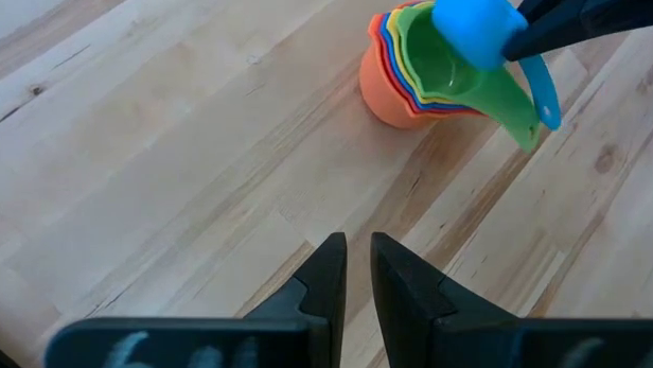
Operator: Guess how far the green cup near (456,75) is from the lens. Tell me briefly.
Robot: Roughly 9.6 inches from the viewpoint.
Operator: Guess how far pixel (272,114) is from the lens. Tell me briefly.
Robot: Roughly 10.3 inches from the viewpoint.
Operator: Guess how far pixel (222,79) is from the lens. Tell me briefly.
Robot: Roughly 10.1 inches from the viewpoint.
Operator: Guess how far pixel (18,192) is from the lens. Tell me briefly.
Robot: Roughly 8.4 inches from the viewpoint.
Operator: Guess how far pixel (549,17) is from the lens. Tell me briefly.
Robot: Roughly 6.7 inches from the viewpoint.
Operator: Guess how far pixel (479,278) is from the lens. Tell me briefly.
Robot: Roughly 11.4 inches from the viewpoint.
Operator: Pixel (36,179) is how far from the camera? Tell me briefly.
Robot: 8.5 inches.
